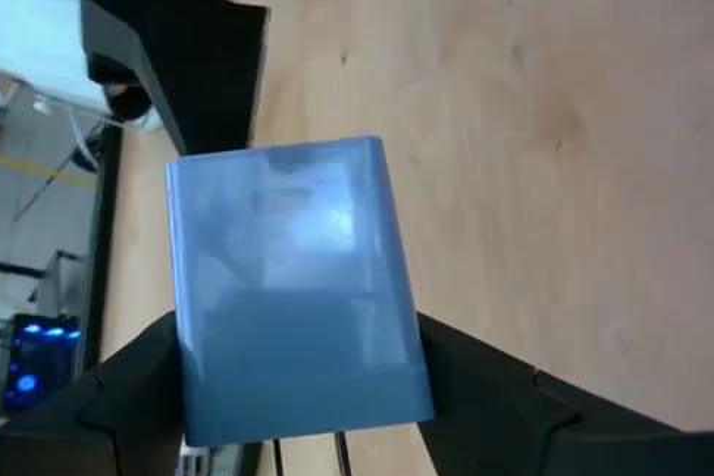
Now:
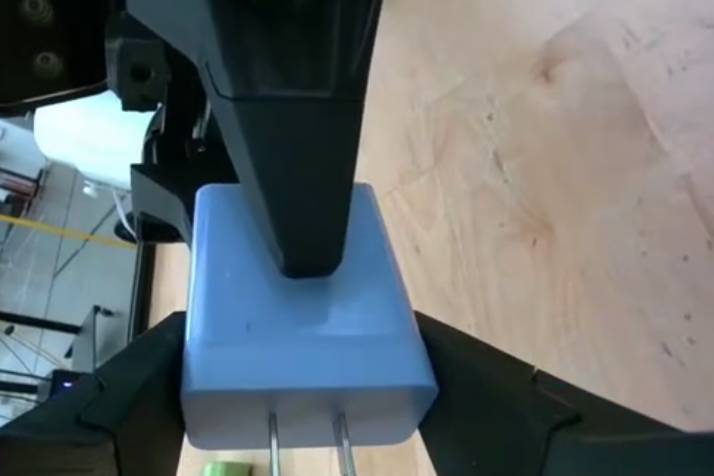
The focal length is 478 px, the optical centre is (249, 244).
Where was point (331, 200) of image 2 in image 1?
moved
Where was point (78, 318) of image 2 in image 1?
[41, 262]
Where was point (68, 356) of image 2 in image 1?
[31, 300]
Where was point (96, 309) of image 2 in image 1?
[59, 254]
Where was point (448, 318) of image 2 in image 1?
[451, 242]
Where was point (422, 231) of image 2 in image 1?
[422, 141]
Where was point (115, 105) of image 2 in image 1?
[67, 3]
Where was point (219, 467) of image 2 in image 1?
hidden
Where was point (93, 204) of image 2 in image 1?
[55, 146]
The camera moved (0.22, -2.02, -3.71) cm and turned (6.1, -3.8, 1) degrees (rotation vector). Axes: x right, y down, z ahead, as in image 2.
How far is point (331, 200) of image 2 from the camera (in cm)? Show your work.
Same point in image 1: it moved, so can't triangulate
Estimated depth ≈ 8.3 cm
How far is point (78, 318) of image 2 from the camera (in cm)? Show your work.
Same point in image 1: (41, 262)
Lens distortion: small
Without the rotation = (41, 262) rotated by (-6.1, 3.8, -1) degrees = (77, 316)
Shift in y = 316 - 318 = -2 px, too small to triangulate
Estimated depth ≈ 383.4 cm
